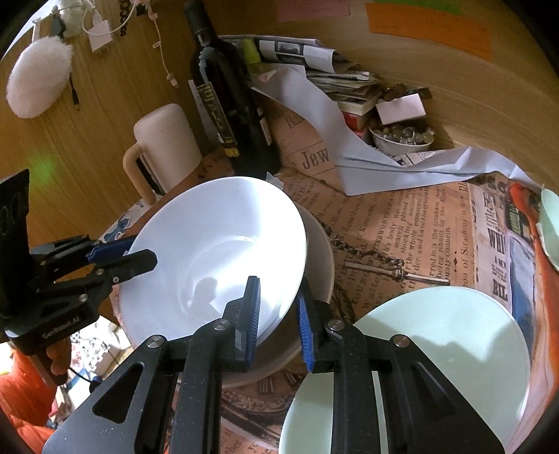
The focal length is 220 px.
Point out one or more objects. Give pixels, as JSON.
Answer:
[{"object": "pale green plate", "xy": [443, 349]}]

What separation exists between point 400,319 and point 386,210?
14.3cm

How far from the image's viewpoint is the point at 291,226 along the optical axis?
0.445 feet

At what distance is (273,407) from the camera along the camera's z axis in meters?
0.114

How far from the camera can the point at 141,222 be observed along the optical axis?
0.272 m

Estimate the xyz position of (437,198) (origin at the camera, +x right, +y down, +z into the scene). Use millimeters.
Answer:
(209, -42, 214)

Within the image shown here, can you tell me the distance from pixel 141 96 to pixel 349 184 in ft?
1.116

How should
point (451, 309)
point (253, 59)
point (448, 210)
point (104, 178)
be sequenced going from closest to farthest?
point (451, 309), point (448, 210), point (253, 59), point (104, 178)

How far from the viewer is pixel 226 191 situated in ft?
0.564

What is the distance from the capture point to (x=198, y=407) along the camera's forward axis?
0.132 feet

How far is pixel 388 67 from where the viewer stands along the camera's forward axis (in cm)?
24.1

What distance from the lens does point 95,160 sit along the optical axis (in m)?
0.233

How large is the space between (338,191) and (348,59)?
25.8 centimetres

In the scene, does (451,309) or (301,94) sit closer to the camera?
(451,309)

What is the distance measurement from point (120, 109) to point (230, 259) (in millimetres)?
294

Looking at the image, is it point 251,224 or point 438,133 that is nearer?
point 251,224

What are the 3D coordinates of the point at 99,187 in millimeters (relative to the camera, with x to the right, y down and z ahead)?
(-277, -70, 255)

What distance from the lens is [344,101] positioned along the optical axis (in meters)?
0.248
